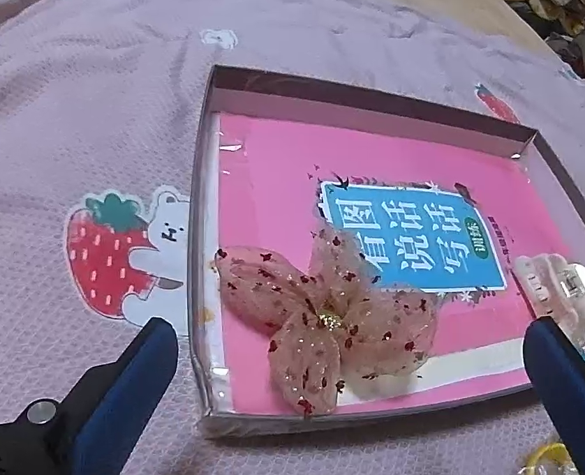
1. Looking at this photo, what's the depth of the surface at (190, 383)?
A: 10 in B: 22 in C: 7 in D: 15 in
C
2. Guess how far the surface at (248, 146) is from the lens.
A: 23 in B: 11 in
B
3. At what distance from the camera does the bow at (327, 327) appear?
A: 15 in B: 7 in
B
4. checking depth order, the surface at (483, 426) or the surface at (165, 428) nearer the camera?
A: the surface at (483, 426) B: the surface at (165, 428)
B
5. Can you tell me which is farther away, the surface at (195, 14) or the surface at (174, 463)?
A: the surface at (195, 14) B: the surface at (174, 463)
A
